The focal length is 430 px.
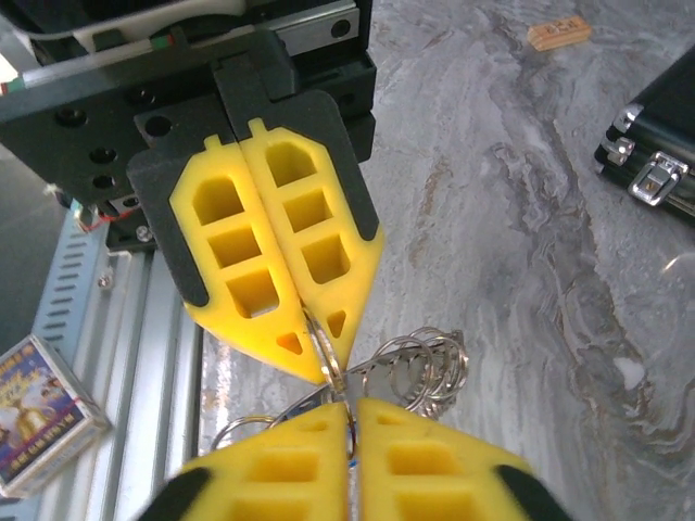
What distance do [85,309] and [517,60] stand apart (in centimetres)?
49.5

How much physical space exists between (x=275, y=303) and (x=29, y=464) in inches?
9.84

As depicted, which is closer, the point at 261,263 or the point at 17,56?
the point at 261,263

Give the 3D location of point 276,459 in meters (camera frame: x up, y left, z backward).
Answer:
(-0.034, 0.012, -0.072)

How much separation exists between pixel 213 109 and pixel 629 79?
490mm

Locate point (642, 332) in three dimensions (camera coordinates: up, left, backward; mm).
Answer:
(-51, -207, -296)

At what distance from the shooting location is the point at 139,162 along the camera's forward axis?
99 mm

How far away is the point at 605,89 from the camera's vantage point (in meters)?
0.433

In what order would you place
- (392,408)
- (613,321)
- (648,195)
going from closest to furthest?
(392,408)
(613,321)
(648,195)

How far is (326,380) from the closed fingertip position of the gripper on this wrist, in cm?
1.4

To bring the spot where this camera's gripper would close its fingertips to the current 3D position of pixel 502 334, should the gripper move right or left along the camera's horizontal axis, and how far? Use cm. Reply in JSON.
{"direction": "right", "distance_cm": 10.8}

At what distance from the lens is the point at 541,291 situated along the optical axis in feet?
1.042

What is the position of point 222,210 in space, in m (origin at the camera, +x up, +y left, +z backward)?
(0.013, 0.032, -0.108)

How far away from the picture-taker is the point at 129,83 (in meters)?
0.099

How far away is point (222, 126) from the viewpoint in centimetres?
10.4

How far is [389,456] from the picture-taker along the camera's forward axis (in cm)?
7.0

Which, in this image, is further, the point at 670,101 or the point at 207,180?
the point at 670,101

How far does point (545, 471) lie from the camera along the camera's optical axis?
10.02 inches

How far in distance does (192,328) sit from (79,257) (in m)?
0.131

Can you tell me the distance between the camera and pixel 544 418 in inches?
10.64

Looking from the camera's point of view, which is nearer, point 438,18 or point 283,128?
point 283,128

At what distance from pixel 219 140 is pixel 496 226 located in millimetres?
293

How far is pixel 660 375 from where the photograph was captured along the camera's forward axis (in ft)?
0.918

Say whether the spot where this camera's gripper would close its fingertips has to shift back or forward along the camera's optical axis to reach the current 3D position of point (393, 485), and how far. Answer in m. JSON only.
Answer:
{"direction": "back", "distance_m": 0.034}

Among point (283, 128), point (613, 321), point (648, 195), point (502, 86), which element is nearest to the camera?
point (283, 128)

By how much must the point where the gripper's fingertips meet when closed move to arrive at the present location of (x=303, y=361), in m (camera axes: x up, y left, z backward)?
(0.011, 0.012, -0.009)

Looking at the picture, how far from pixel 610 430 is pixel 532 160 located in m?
0.235
